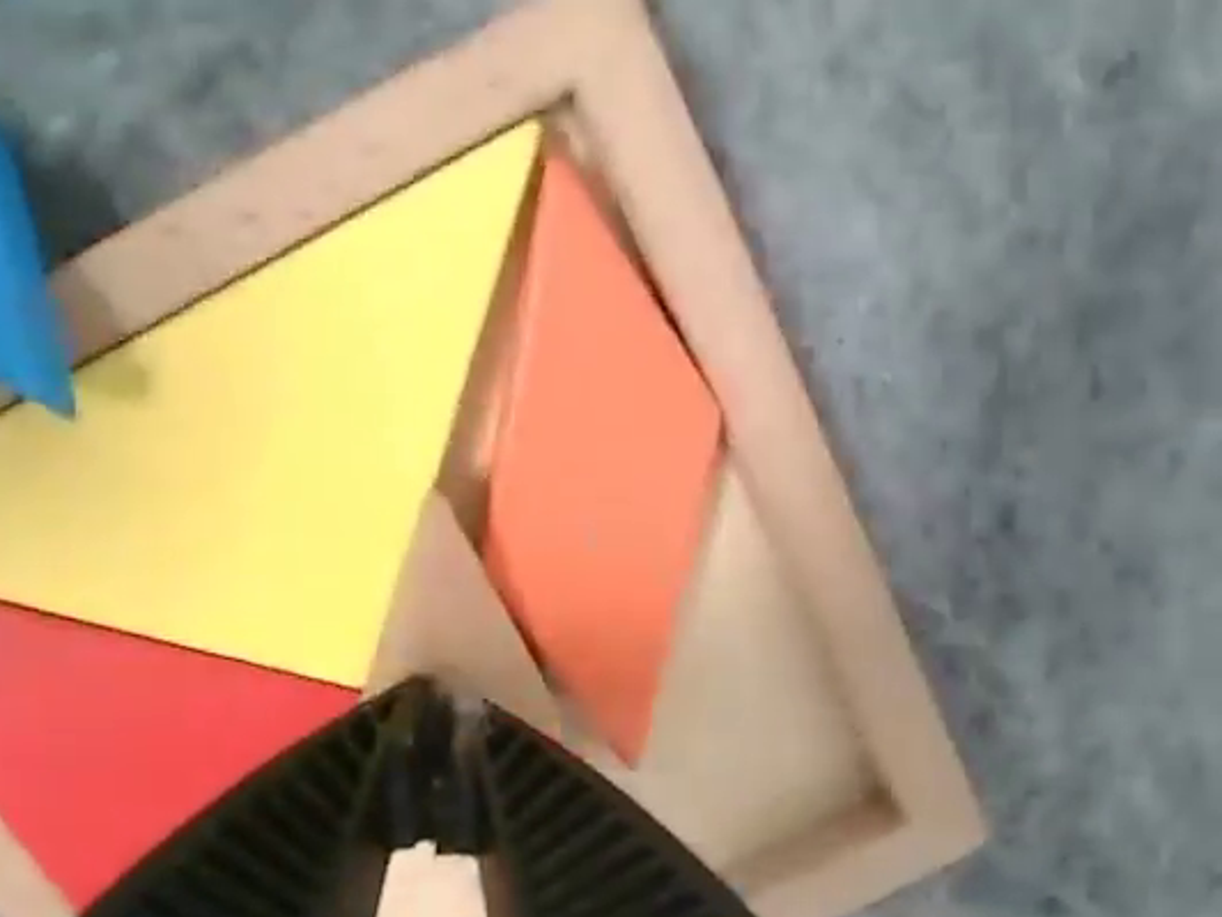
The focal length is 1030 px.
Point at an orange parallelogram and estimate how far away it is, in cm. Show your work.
Pixel: (605, 486)
Endpoints: (493, 440), (714, 482)
Span in the image = sqrt((714 - 493)^2 + (482 - 440)^2) = 225 px
True span: about 2.7 cm
Depth = focal length * true span / span in the image = 1030 * 2.7 / 225 = 12.4 cm
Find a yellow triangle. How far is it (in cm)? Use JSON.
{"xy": [258, 460], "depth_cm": 11.8}
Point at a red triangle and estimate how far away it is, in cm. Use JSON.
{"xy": [76, 715], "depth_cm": 12.6}
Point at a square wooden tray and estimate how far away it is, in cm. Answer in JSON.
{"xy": [832, 573], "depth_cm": 13.3}
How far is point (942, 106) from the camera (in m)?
0.121
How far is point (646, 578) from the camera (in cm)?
12.7
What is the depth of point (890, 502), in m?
0.135
